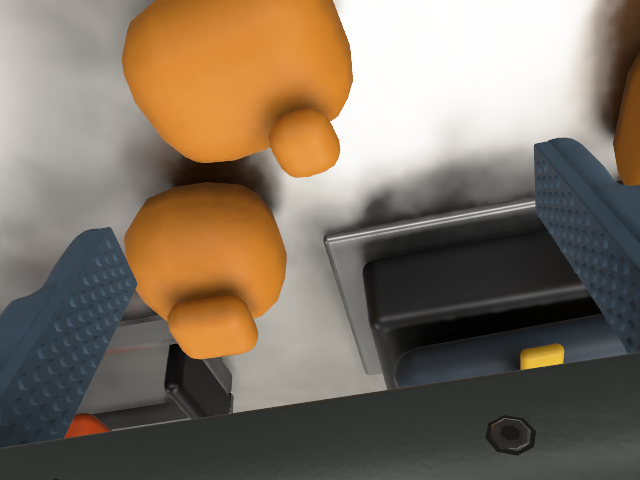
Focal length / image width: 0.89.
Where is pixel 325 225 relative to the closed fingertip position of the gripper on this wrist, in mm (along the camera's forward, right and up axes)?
(124, 2, 1)

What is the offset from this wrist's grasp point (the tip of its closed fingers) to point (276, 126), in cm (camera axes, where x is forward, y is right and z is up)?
(1.5, -1.3, 2.7)

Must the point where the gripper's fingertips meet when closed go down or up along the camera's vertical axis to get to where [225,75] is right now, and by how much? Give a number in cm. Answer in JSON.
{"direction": "up", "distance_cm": 4.1}

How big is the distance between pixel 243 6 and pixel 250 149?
0.150ft

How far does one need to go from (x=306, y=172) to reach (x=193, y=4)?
2.25 inches

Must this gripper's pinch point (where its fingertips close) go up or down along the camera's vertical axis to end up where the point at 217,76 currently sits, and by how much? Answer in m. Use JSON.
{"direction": "up", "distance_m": 0.041}

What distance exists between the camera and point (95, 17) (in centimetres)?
19.4

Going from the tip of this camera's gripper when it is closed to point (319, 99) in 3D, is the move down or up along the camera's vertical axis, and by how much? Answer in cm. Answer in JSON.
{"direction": "up", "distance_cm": 3.7}

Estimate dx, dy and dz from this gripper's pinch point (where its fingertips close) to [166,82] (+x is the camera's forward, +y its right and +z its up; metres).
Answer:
(0.013, -0.045, 0.040)

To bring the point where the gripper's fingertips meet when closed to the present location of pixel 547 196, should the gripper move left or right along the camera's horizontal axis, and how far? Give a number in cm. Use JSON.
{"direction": "right", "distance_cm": 5.3}

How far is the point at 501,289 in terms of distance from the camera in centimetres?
26.1

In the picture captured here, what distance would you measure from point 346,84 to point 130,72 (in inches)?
2.56

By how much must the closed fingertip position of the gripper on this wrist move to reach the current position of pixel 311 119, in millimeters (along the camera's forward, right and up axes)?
(11, -3, 29)

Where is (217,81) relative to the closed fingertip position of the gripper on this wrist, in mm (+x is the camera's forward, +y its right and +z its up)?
(12, -30, 40)

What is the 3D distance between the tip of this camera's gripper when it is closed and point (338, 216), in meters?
0.121

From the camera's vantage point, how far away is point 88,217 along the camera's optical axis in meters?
0.265

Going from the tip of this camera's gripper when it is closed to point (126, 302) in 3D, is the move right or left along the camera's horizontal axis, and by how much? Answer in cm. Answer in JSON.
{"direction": "left", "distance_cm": 5.3}

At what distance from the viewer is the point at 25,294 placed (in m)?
0.305

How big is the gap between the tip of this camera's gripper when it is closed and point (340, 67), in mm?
51

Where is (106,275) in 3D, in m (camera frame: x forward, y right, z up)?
(0.145, -0.054, -0.009)
